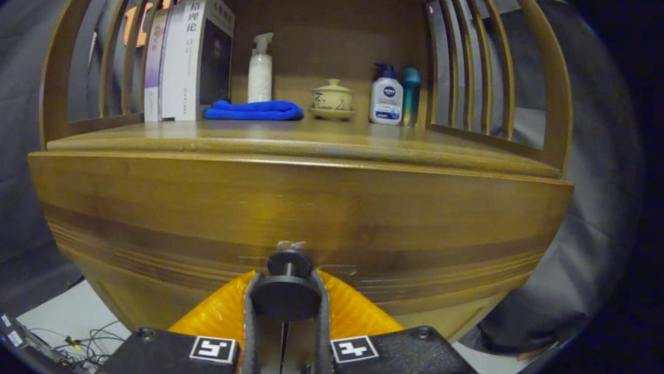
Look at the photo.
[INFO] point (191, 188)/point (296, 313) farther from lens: Point (191, 188)
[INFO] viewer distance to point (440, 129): 427 mm
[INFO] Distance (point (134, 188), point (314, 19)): 499 mm
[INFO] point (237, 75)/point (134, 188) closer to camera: Point (134, 188)
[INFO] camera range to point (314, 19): 388 mm
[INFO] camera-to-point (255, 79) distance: 383 mm
